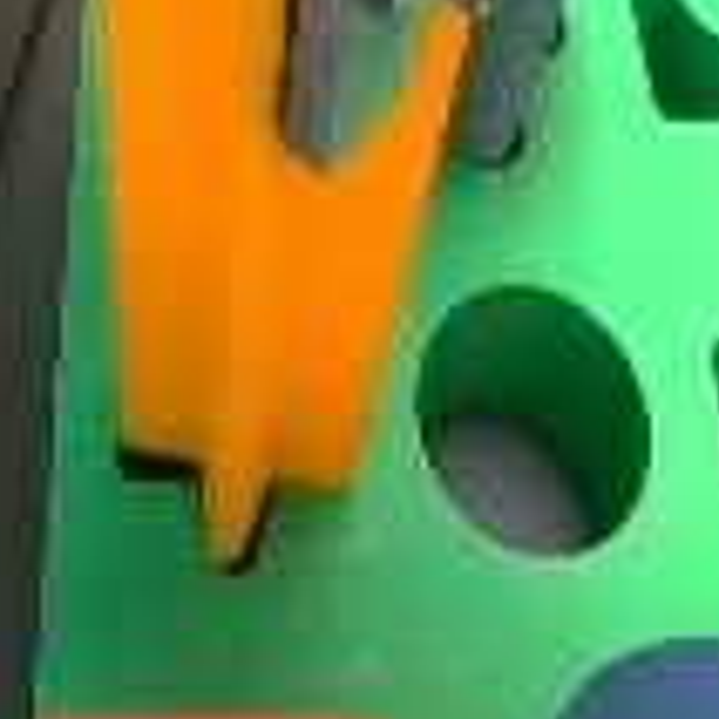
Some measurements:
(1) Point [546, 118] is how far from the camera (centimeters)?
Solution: It's roughly 29.4 centimeters from the lens.
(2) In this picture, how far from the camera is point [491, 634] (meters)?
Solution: Approximately 0.240 meters.
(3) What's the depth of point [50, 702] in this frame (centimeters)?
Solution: It's roughly 22.4 centimeters from the lens.
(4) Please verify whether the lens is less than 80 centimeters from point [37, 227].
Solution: yep
